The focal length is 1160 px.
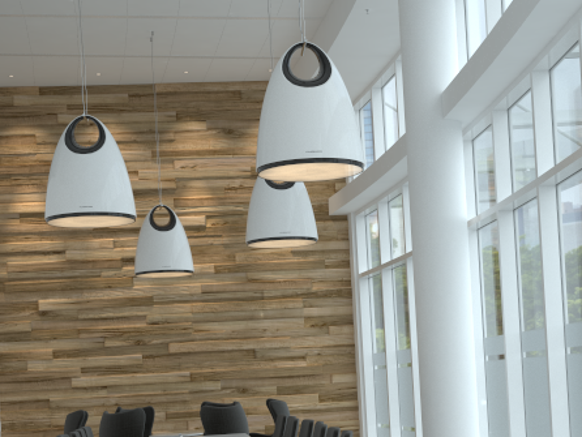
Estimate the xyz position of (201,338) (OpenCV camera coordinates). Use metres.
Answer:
(-1.55, 2.09, 20.18)

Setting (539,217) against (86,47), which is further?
(86,47)

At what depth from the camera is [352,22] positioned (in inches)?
626

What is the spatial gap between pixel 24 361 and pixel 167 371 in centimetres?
243

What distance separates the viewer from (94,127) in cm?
2062

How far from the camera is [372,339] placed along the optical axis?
65.7 ft

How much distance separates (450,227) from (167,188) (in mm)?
8388

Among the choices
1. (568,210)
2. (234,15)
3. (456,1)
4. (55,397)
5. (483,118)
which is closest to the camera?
(568,210)

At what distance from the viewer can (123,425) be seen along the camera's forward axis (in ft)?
51.5

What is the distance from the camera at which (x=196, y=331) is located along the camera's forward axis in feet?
66.4

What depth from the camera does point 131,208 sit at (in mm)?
11536

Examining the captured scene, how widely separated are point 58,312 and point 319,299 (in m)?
4.50

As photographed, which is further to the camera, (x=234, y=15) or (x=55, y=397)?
(x=55, y=397)

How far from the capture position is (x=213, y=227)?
67.2 ft

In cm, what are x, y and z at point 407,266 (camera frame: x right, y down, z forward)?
(173, 71, 1713)

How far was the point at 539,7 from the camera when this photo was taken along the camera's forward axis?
9419mm

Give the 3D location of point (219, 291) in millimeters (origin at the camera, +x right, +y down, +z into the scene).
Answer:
(-1237, 1280, 20297)

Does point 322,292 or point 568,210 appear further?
point 322,292

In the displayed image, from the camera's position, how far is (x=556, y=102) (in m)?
10.8

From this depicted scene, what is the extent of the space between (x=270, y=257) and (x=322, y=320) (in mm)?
1432

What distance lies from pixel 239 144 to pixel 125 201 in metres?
9.33

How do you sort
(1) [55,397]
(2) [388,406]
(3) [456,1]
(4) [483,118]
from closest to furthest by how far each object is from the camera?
(4) [483,118], (3) [456,1], (2) [388,406], (1) [55,397]

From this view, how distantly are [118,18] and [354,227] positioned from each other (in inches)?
222
